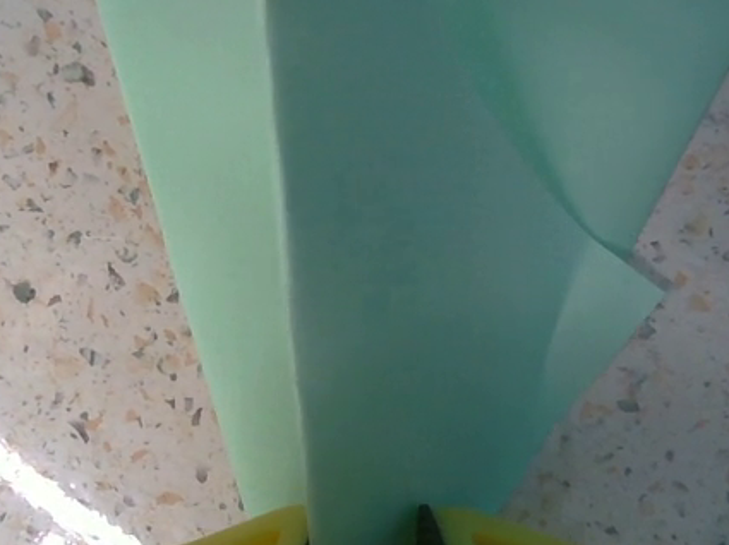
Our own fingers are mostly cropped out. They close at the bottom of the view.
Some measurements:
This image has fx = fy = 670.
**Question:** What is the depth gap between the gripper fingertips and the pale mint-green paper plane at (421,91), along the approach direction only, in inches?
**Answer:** 1.6

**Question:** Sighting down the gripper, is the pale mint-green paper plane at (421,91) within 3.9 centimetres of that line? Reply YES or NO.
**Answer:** NO.

